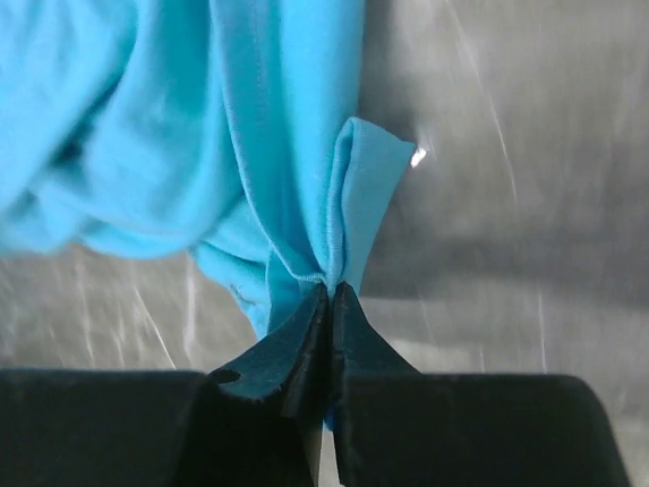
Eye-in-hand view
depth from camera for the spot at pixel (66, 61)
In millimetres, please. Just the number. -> 185
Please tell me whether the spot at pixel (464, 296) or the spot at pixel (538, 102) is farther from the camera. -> spot at pixel (464, 296)
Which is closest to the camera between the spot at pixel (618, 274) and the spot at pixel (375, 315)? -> spot at pixel (618, 274)
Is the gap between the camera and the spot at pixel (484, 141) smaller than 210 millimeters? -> yes
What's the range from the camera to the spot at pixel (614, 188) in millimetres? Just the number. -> 126
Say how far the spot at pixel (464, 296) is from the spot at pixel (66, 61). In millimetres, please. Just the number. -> 185
